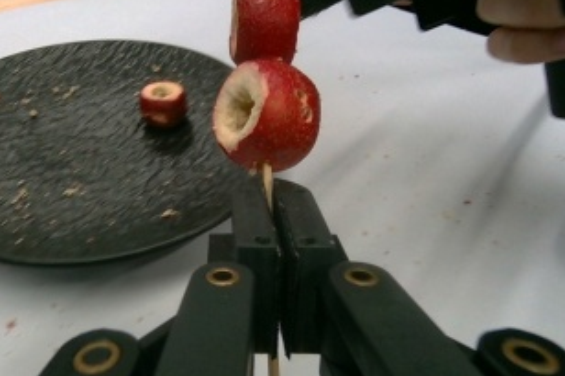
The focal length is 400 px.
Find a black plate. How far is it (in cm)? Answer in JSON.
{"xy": [61, 186], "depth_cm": 20.8}
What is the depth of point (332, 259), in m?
0.076
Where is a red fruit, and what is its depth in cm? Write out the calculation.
Location: (266, 109)
Endpoints: (266, 59), (266, 162)
Size in pixels = 162 − 59 = 103 px
Actual size ≈ 2.4 cm
Depth = focal length × actual size / size in pixels = 400 × 2.4 / 103 = 9.3 cm
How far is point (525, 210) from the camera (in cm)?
23.3
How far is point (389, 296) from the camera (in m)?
0.064
